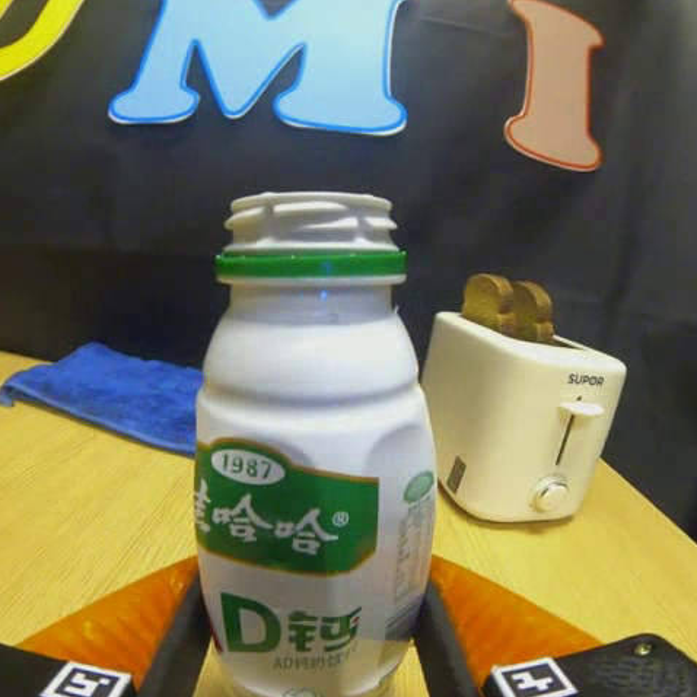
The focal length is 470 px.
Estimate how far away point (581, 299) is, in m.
0.52
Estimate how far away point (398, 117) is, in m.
0.46
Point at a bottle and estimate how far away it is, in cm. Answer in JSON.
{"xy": [311, 465], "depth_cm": 8.1}
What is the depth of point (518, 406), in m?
0.31
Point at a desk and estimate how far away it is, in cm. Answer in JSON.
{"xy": [13, 524], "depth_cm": 25.1}
